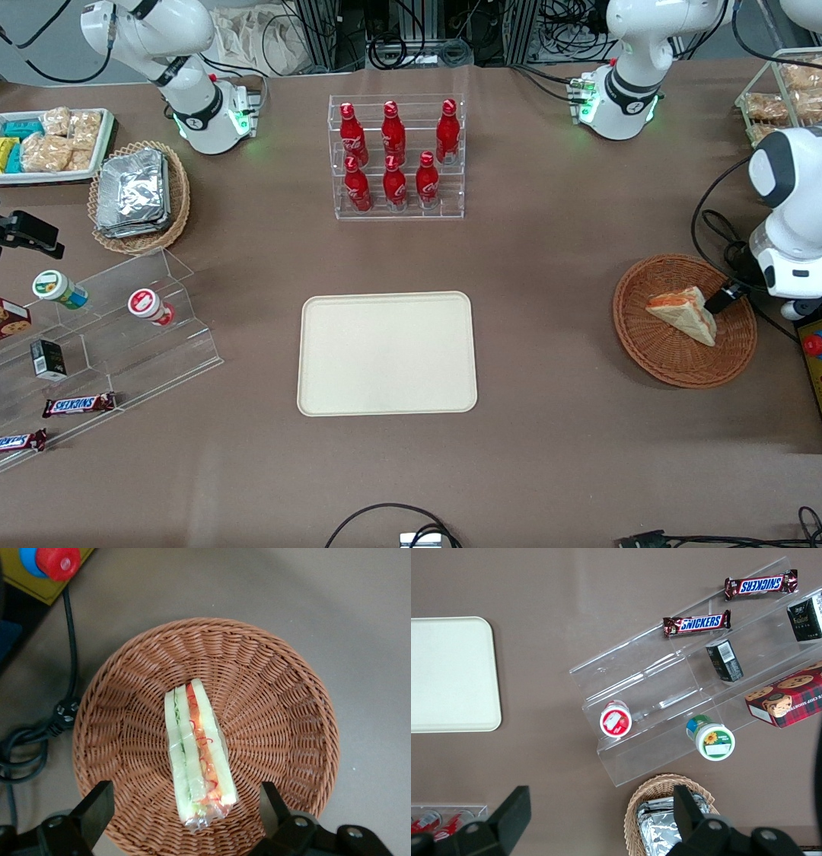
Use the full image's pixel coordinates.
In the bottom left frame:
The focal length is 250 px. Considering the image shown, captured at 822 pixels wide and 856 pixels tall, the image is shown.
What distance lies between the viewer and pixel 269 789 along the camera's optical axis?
0.438 ft

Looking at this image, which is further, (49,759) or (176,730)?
(49,759)

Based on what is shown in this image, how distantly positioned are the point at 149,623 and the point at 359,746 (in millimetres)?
320

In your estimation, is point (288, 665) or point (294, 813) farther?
point (288, 665)

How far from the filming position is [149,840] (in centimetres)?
29.4

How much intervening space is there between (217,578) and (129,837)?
1.087 ft

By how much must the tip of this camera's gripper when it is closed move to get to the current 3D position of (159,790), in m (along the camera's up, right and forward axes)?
(-0.056, -0.048, 0.153)

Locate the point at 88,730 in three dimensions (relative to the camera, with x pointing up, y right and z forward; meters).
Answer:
(-0.028, -0.131, 0.275)

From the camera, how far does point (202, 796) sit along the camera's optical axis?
0.201m

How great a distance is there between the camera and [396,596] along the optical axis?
32.0 cm

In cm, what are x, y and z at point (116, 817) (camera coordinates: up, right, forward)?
(-13.0, -10.6, 28.7)

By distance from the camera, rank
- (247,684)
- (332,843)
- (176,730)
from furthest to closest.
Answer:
(247,684), (176,730), (332,843)

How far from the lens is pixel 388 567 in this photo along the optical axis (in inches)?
12.51

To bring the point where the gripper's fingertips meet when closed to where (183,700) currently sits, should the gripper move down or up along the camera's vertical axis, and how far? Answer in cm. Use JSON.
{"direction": "up", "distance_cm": 5.8}

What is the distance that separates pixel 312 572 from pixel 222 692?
19.3 centimetres

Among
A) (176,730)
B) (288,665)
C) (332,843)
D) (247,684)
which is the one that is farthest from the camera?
(247,684)

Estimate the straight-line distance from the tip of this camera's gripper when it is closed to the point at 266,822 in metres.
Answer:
0.056

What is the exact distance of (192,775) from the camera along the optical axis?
21.4 cm

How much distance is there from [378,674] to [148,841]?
0.358 metres

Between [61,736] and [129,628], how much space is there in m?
0.166

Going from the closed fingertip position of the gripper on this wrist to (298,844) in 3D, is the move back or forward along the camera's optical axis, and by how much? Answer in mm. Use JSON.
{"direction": "back", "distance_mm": 74}

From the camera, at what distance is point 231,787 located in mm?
207

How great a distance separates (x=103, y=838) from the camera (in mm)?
334

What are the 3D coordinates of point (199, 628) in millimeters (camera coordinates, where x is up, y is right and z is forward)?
(82, -8, 262)

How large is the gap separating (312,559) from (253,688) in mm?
182

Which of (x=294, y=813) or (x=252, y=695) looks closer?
(x=294, y=813)

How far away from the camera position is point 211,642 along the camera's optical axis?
28.4 cm
